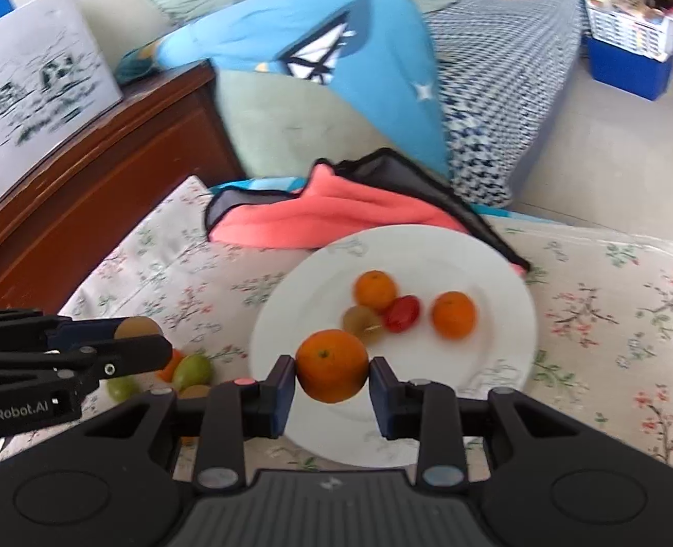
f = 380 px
What's the straight distance from the kiwi-like fruit at <362, 323> over to the red cherry tomato at <402, 313>? [metres] Roughly is fine. Leave out the unit.
=> 0.03
Which is more close to camera, point <35, 227> or the red cherry tomato at <402, 313>?
=> red cherry tomato at <402, 313>
how far is point <35, 227> from point <227, 46> in real life
[metres] Roughly is fine. Leave out the unit.
=> 0.31
Of the kiwi-like fruit at <362, 323> and point <151, 138>, which one is farther from the camera?
=> point <151, 138>
Which has the larger depth value, point <227, 46> or point <387, 109>?
=> point <227, 46>
